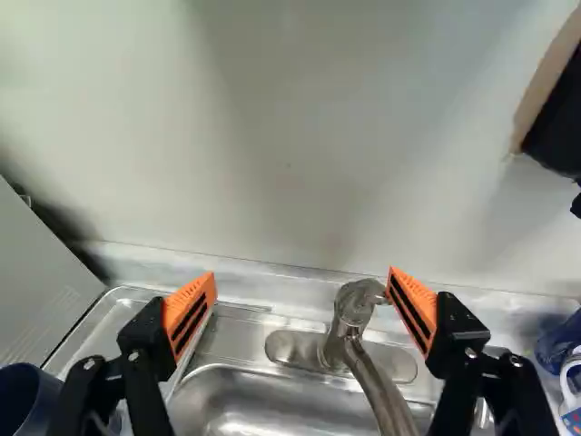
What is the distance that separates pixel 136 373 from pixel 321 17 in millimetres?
273

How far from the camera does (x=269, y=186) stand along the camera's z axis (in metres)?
0.301

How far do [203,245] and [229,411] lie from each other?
1.089 feet

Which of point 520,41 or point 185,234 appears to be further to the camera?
point 185,234

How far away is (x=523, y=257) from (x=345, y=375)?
32.6 centimetres

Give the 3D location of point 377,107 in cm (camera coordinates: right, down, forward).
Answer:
(8.0, -12.1, 21.8)

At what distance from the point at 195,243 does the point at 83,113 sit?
24.2 cm

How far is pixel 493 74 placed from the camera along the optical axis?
7.33 inches

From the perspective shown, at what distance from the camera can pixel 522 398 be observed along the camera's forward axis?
0.272ft

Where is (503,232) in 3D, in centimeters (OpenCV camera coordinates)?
(28.1, 0.7, 29.2)

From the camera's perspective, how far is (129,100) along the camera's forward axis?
250 mm

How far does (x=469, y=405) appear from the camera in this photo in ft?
0.269

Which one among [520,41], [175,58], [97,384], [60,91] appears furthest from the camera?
[60,91]

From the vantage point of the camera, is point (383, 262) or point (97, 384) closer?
point (97, 384)

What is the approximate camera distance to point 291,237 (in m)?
0.361

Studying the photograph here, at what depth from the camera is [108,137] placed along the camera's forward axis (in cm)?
28.8

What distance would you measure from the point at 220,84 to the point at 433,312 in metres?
0.275

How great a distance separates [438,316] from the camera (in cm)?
11.6

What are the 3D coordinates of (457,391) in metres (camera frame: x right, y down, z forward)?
(0.066, 0.068, 0.087)

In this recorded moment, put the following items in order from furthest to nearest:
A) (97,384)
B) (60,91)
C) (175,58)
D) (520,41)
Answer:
(60,91) → (175,58) → (520,41) → (97,384)

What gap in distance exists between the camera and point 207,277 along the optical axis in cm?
16.9

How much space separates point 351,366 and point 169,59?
0.382 meters
